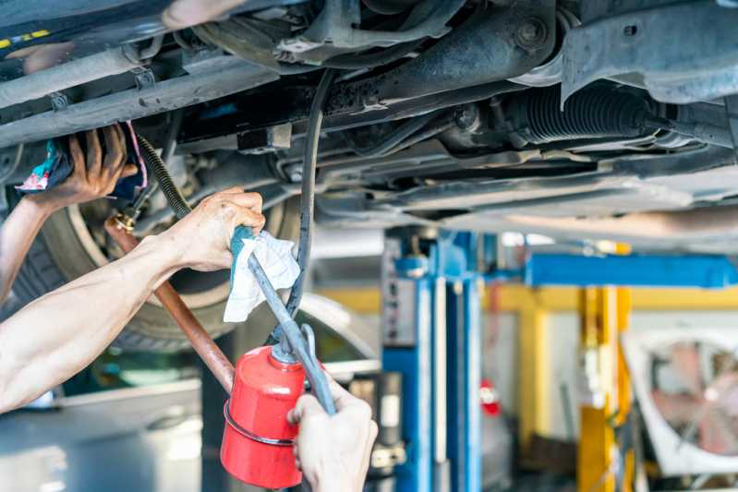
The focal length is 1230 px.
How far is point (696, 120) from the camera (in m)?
1.51
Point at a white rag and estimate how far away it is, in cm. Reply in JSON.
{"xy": [247, 280], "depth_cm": 139.1}
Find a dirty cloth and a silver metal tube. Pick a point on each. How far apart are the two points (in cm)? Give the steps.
Dirty cloth: at (66, 167), depth ≈ 165.1 cm
Silver metal tube: at (295, 337), depth ≈ 132.9 cm
Gap in the image plane ≈ 38.4 cm
Depth gap = 165.1 − 132.9 = 32.2 cm
Distance = √(gap in the image plane² + depth gap²) = √(38.4² + 32.2²) = 50.1 cm
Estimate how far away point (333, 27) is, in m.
1.31
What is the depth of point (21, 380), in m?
1.39
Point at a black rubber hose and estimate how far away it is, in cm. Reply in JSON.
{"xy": [309, 186], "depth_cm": 148.6}
